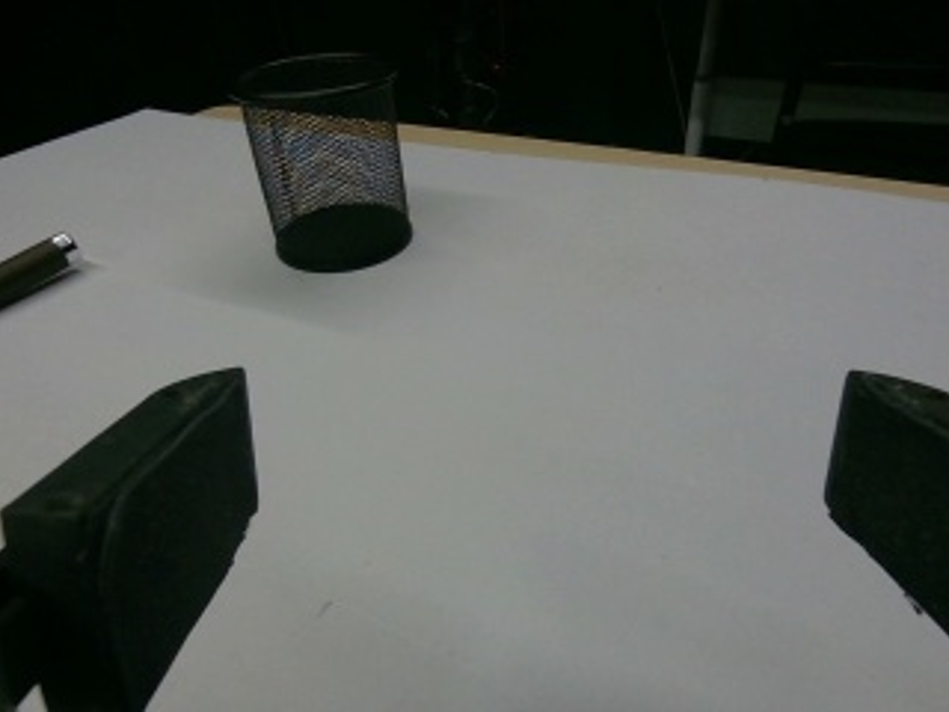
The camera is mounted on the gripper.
**Question:** What's the cup's width?
**Answer:** ~3.0 inches.

**Question:** What would a ruler say the cup is, lengthwise?
**Answer:** ~5.0 inches.

**Question:** From where this photo was taken, how far away is the cup?
**Answer:** ~12.9 inches.

